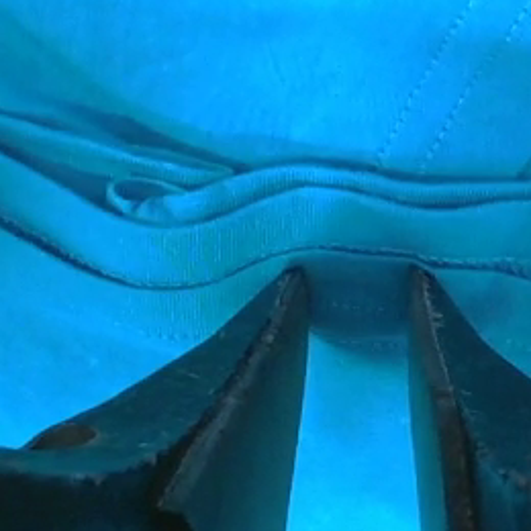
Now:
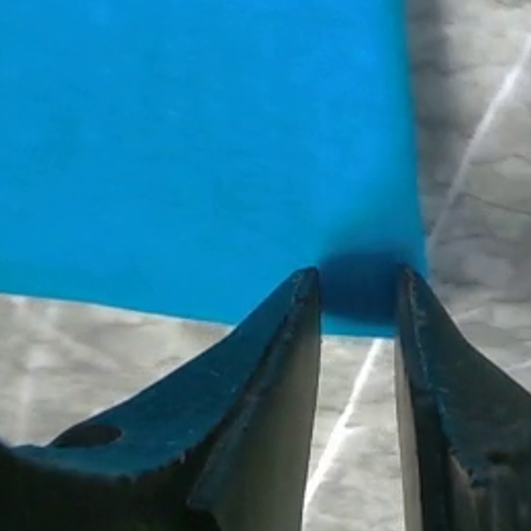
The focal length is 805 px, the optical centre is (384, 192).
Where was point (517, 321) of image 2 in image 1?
out of view
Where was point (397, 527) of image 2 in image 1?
out of view
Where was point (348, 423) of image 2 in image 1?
out of view
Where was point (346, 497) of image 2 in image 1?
out of view
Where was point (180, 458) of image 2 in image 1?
on the gripper
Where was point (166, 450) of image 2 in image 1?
on the gripper
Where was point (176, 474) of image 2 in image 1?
on the gripper
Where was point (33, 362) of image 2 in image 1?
out of view
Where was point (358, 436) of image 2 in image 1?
out of view
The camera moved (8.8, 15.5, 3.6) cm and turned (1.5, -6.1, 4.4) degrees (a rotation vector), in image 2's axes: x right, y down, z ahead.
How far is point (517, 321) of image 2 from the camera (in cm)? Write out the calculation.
Match in image 1: out of view, so can't triangulate
Depth ≈ 16.4 cm
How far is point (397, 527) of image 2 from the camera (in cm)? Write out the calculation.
Match in image 1: out of view, so can't triangulate
Depth ≈ 20.1 cm
